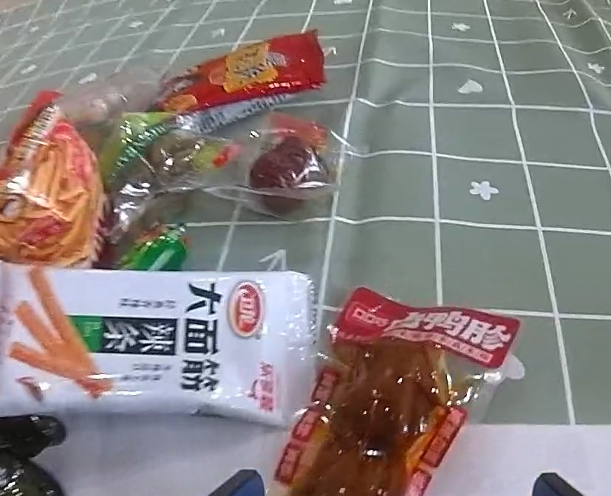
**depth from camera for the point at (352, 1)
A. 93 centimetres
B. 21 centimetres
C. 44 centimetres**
C

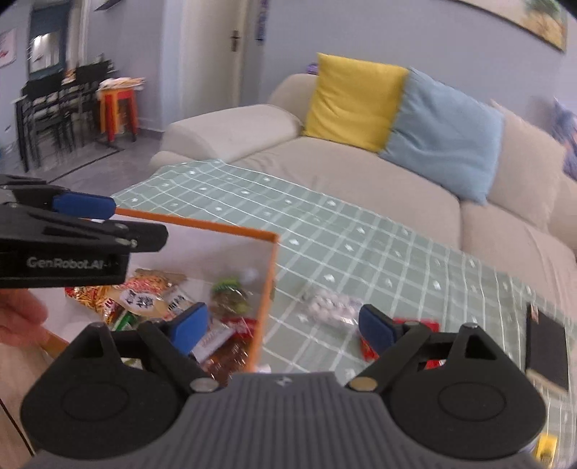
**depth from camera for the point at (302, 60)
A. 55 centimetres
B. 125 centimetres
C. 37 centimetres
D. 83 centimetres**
B

